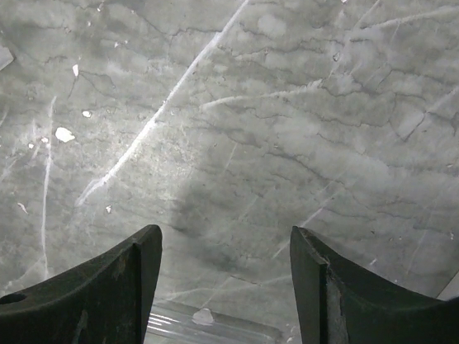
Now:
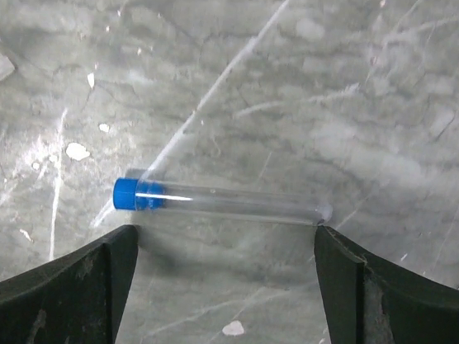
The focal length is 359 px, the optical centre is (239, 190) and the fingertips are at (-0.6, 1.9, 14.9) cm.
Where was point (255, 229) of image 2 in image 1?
[222, 220]
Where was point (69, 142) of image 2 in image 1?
[58, 126]
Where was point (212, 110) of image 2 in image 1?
[181, 101]
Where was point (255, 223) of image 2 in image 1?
[222, 213]
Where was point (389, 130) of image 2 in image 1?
[354, 129]
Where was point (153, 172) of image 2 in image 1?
[128, 158]
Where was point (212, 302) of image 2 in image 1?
[183, 287]
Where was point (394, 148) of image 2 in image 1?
[359, 148]
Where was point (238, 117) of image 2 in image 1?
[205, 109]
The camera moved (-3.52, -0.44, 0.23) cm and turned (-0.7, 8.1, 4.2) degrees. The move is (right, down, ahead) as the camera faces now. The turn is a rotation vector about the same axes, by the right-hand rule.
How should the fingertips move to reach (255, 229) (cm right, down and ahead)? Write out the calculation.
In image 1: (222, 220)
Lens distortion: small
With the camera's turn undone = (222, 220) rotated by (0.7, -8.1, -4.2) degrees = (173, 219)
Parallax in x = 173 - 255 = -82 px
Pixels from centre = 173 - 239 = -66 px
Depth = (focal length * move right - pixels from centre * move ahead) / parallax = (359 * (-3.52) - (-66) * 0.23) / (-82) = (-1263.68 - (-15.18)) / (-82) = -1248.5 / (-82) = 15.2 cm
Right of the camera = (x - centre x) * depth / focal length = (255 - 239) * 15.2 / 359 = 0.7 cm
Down from the camera = (y - centre y) * depth / focal length = (229 - 190) * 15.2 / 359 = 1.7 cm
Offset = (right, down, depth) - fingertips = (0.7, 1.7, 15.2) - (-0.6, 1.9, 14.9) = (1.3, -0.2, 0.3) cm
Between the fingers? yes
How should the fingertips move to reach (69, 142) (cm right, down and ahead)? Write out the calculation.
In image 1: (58, 126)
Lens distortion: small
With the camera's turn undone = (58, 126) rotated by (0.7, -8.1, -4.2) degrees = (-16, 132)
Parallax in x = -16 - 69 = -85 px
Pixels from centre = -16 - 239 = -255 px
Depth = (focal length * move right - pixels from centre * move ahead) / parallax = (359 * (-3.52) - (-255) * 0.23) / (-85) = (-1263.68 - (-58.65)) / (-85) = -1205.03 / (-85) = 14.2 cm
Right of the camera = (x - centre x) * depth / focal length = (69 - 239) * 14.2 / 359 = -6.7 cm
Down from the camera = (y - centre y) * depth / focal length = (142 - 190) * 14.2 / 359 = -1.9 cm
Offset = (right, down, depth) - fingertips = (-6.7, -1.9, 14.2) - (-0.6, 1.9, 14.9) = (-6.1, -3.8, -0.7) cm
Between the fingers? no
